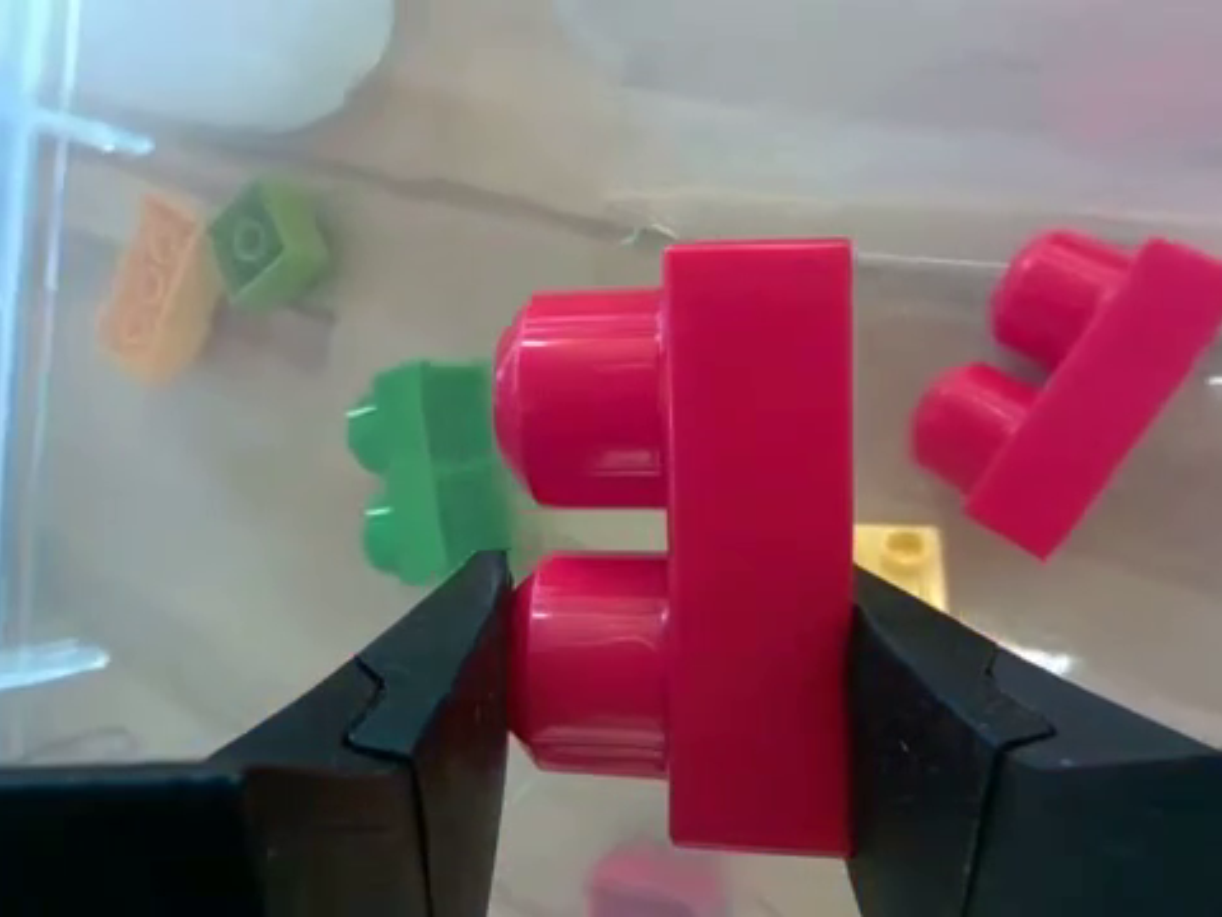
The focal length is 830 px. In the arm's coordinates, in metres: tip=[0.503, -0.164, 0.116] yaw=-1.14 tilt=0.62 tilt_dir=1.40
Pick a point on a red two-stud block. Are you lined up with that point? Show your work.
Red two-stud block: pixel (696, 538)
Spot straight below the gripper: (670, 599)
Error right in the picture ≈ 0.013 m
Error up in the picture ≈ 0.011 m
Picture right, in the arm's axes = (cos(yaw), sin(yaw)) = (cos(-1.14), sin(-1.14)) = (0.418, -0.909)
Picture up, in the arm's axes = (-sin(yaw), cos(yaw)) = (0.909, 0.418)
Move = error right × picture right + error up × picture up = 0.013 × (0.418, -0.909) + 0.011 × (0.909, 0.418) = (0.015, -0.007) m
Goal = tip + move = (0.503, -0.164) + (0.015, -0.007) = (0.518, -0.171) m
Length of the move = √(0.015² + (-0.007)²) = 0.017 m
Lined up (within 0.02 m)? 0.017 < 0.02, so yes
